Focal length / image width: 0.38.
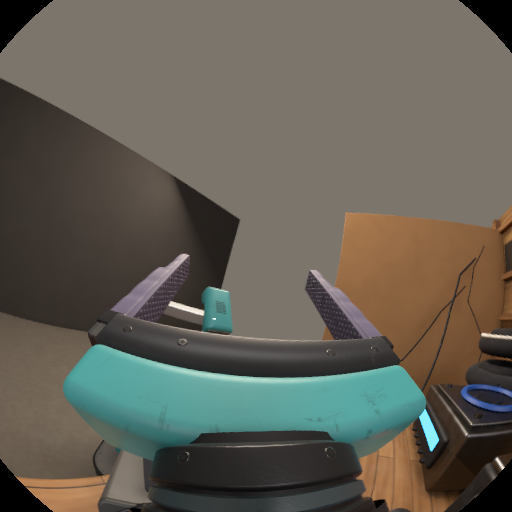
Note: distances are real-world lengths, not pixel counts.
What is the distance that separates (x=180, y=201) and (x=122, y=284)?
1520 millimetres

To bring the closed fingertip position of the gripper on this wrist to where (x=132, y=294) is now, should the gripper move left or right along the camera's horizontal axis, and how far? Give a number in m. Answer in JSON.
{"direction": "left", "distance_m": 0.071}

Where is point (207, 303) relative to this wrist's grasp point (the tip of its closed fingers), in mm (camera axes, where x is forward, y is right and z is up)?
(461, -164, -150)

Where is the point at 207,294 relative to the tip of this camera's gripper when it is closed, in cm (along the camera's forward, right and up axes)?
(48.7, -17.0, -12.2)

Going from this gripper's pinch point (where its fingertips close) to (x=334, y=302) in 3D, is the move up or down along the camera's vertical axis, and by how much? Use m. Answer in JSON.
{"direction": "down", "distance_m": 0.018}

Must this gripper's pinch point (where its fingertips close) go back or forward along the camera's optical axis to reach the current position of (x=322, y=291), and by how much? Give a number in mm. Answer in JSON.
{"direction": "back", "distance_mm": 40}

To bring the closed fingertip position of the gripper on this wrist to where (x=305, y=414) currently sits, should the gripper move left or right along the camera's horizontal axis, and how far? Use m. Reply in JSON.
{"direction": "right", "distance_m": 0.021}

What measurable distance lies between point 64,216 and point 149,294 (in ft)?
8.521

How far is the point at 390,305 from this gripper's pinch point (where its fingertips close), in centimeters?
180.0

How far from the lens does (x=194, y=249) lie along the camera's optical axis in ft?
10.462

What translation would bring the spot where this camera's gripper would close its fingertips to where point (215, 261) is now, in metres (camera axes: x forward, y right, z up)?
(3.402, -0.746, -0.084)

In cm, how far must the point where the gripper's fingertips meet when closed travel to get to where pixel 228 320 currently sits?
50.3

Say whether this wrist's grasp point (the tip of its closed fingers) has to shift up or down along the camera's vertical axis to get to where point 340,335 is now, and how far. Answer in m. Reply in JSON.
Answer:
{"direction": "down", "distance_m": 0.038}

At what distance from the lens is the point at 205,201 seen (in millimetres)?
3250

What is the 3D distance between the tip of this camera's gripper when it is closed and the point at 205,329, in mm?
492

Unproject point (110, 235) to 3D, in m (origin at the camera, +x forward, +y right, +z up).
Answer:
(2.024, -1.854, 0.261)

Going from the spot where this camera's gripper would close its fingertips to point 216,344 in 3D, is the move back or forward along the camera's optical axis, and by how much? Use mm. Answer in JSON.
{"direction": "back", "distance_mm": 139}

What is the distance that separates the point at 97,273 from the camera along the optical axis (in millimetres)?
1913

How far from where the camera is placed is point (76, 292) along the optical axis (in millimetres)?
1673

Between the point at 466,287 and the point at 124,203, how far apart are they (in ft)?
12.884
